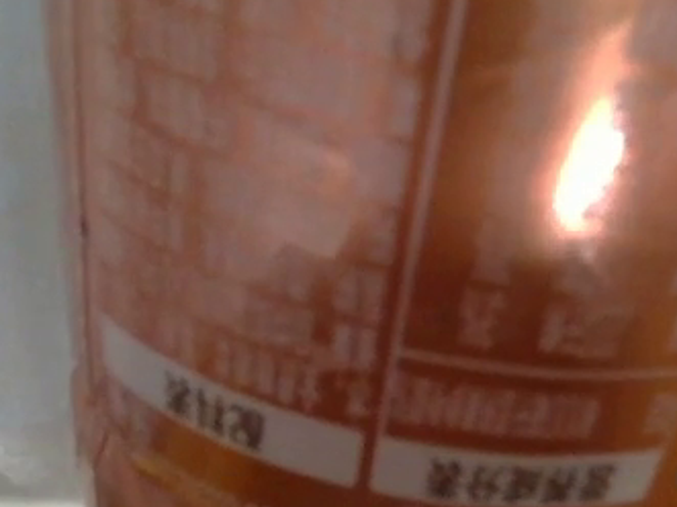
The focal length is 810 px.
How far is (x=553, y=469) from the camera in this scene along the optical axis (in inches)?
2.45

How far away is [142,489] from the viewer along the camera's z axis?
74 mm

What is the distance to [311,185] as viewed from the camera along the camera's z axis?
0.062 metres

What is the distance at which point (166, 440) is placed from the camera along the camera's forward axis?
7.1 centimetres

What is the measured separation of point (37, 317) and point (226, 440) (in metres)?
0.047

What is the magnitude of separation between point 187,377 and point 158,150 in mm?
19

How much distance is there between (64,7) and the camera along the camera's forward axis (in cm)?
9.2

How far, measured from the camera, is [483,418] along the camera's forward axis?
0.201 ft

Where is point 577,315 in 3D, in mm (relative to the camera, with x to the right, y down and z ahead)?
(18, 5, 60)

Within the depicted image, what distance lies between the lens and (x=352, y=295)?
6.1 centimetres

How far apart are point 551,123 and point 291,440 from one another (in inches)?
1.27

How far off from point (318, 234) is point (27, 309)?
0.057 meters

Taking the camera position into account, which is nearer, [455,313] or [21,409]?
[455,313]

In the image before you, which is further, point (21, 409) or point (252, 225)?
point (21, 409)

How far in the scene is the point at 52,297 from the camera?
104 millimetres

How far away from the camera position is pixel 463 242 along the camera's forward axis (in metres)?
0.060

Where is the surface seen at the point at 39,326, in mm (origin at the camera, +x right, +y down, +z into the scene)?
(-37, 9, 105)

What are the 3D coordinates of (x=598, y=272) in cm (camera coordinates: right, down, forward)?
(2.0, 0.1, 6.1)

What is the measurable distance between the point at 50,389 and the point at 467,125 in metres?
0.072

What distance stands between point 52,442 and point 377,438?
0.063 metres

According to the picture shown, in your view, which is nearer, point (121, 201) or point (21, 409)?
point (121, 201)
